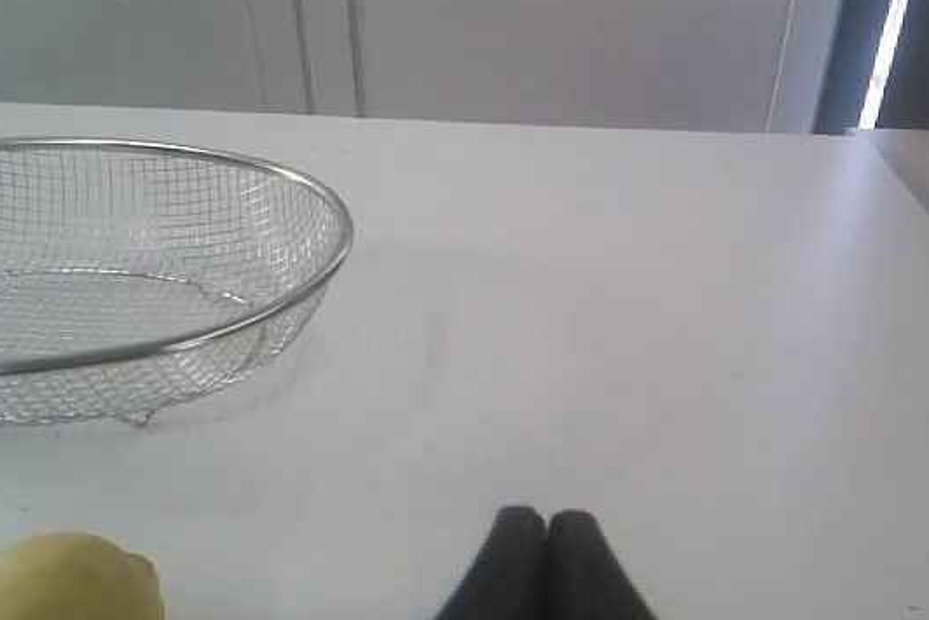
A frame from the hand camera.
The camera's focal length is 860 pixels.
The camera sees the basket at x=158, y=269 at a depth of 19.0 in.
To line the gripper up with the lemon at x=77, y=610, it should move 5.1 in to the left and 3.2 in down.
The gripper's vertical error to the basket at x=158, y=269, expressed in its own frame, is 2.2 in down.
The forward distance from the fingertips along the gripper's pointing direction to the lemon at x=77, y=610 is 4.0 in.
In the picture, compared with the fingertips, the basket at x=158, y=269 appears higher.
